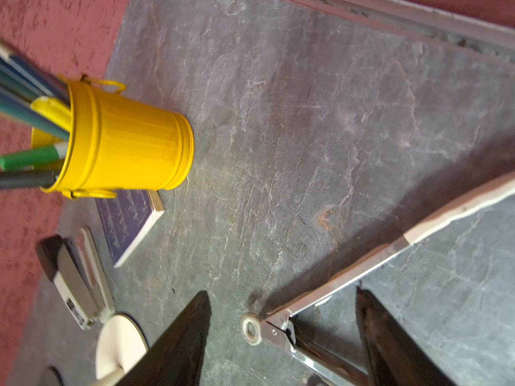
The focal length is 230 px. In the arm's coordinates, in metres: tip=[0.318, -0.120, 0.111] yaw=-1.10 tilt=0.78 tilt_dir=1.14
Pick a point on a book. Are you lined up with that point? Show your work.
Book: at (130, 213)
Going straight down, the gripper lands at: (350, 257)
Offset right in the picture ~ -0.289 m
Offset up in the picture ~ 0.025 m
Picture right, in the arm's axes = (cos(yaw), sin(yaw)) = (cos(-1.10), sin(-1.10)) = (0.454, -0.891)
Picture up, in the arm's axes = (-sin(yaw), cos(yaw)) = (0.891, 0.454)
Move = offset right * picture right + offset up * picture up = -0.289 * (0.454, -0.891) + 0.025 * (0.891, 0.454) = (-0.109, 0.269) m
New position = tip + move = (0.318, -0.120) + (-0.109, 0.269) = (0.209, 0.149) m
Length of the move = sqrt((-0.109)**2 + 0.269**2) = 0.290 m
Lined up (within 0.02 m)? 0.290 >= 0.02, so no
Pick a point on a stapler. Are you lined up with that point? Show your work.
Stapler: at (70, 263)
Going straight down, the gripper lands at: (350, 257)
Offset right in the picture ~ -0.399 m
Offset up in the picture ~ -0.046 m
Picture right, in the arm's axes = (cos(yaw), sin(yaw)) = (cos(-1.10), sin(-1.10)) = (0.454, -0.891)
Picture up, in the arm's axes = (-sin(yaw), cos(yaw)) = (0.891, 0.454)
Move = offset right * picture right + offset up * picture up = -0.399 * (0.454, -0.891) + (-0.046) * (0.891, 0.454) = (-0.222, 0.335) m
New position = tip + move = (0.318, -0.120) + (-0.222, 0.335) = (0.096, 0.215) m
Length of the move = sqrt((-0.222)**2 + 0.335**2) = 0.402 m
Lined up (within 0.02 m)? 0.402 >= 0.02, so no
